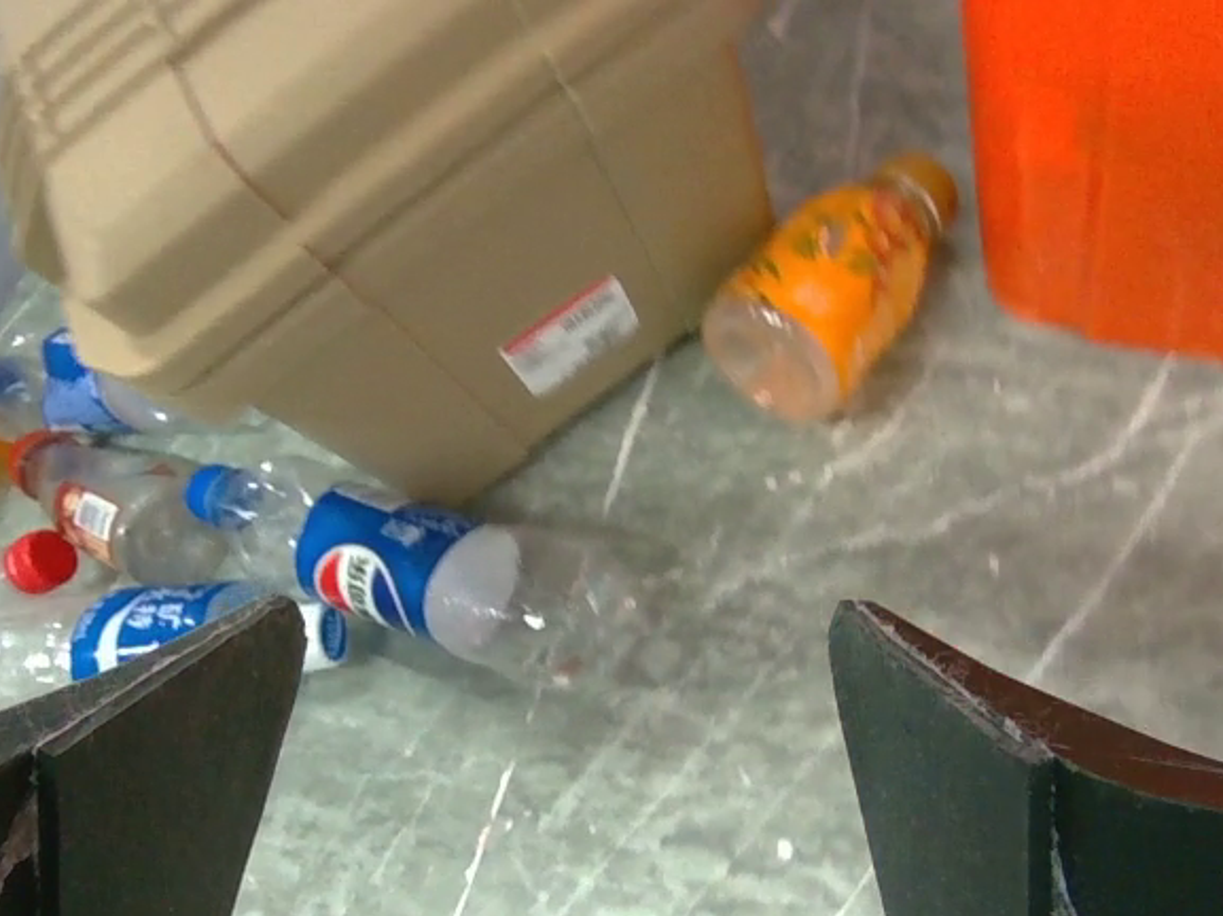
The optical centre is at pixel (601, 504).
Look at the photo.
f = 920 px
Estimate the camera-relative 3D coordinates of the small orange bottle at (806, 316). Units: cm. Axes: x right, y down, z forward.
7.3, -6.7, 32.8

